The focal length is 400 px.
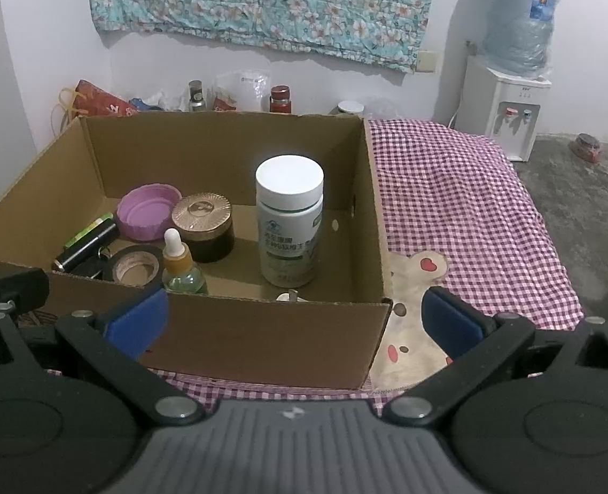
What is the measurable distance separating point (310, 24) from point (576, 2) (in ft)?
3.822

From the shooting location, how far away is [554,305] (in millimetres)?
336

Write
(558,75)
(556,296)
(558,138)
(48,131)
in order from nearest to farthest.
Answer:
(556,296) < (48,131) < (558,75) < (558,138)

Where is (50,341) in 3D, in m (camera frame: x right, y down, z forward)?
(-0.056, 0.023, 0.073)

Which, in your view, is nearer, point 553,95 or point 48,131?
point 48,131

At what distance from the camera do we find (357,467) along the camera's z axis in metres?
0.048

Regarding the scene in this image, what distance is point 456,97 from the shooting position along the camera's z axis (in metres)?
1.485

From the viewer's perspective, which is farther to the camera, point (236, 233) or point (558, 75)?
point (558, 75)

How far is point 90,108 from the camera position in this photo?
3.213 feet

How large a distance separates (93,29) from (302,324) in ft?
4.868

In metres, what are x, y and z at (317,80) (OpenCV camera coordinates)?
(0.053, -0.645, 1.432)

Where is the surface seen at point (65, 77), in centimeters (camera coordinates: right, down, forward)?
(-78.3, -53.3, 102.5)

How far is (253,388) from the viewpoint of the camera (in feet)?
0.929

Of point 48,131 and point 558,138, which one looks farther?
point 558,138

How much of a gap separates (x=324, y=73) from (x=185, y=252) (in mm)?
1339

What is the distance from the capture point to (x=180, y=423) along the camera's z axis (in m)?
0.056

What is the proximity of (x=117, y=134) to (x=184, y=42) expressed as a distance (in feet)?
3.761

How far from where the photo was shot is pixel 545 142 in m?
1.628

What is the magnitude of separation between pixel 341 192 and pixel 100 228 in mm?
251

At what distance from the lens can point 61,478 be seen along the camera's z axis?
1.50 inches

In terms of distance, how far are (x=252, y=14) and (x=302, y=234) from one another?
1257 millimetres

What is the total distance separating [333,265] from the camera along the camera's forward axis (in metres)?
0.365

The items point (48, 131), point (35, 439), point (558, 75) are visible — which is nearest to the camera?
point (35, 439)
